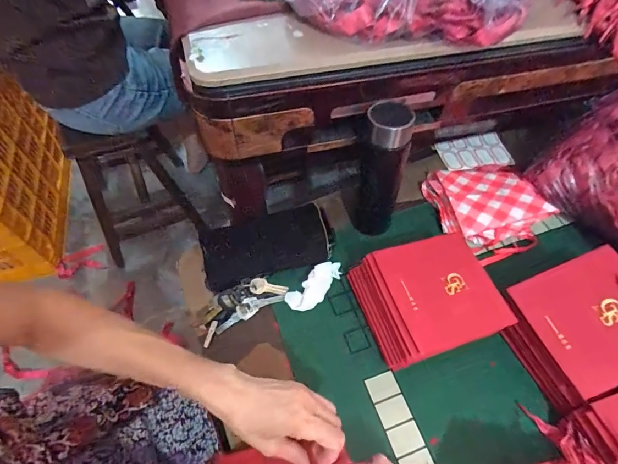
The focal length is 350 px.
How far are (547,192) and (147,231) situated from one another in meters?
1.00

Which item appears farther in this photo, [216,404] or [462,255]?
[462,255]

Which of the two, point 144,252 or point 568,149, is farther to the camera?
point 144,252

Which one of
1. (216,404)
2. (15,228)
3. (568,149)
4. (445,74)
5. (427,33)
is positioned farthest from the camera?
(15,228)

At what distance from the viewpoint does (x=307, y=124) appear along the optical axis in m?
0.46

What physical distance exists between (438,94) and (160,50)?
623mm

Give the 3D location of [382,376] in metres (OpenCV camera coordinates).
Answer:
(0.097, 0.190, 0.465)

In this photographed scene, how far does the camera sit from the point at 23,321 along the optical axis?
324 millimetres

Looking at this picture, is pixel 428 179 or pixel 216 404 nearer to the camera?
pixel 216 404

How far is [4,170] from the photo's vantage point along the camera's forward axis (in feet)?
3.06

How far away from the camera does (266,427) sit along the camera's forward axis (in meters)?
0.33

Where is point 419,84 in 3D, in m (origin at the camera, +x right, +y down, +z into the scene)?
(0.141, -0.188, 0.450)

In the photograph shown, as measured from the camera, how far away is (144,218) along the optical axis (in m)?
1.04

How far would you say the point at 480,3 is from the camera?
0.37m

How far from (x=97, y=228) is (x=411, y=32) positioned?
112.0cm

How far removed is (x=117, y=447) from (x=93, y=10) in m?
0.72

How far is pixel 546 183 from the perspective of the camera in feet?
1.89

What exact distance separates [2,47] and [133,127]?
0.26 meters

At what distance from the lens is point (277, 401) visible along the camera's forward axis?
1.134 feet

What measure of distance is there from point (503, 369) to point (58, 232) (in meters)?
1.21

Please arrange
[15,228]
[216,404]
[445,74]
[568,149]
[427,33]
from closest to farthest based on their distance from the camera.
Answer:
[216,404] < [427,33] < [445,74] < [568,149] < [15,228]

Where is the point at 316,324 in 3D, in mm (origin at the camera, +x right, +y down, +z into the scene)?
(11, 132, 505)

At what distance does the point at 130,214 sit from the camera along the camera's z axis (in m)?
1.03
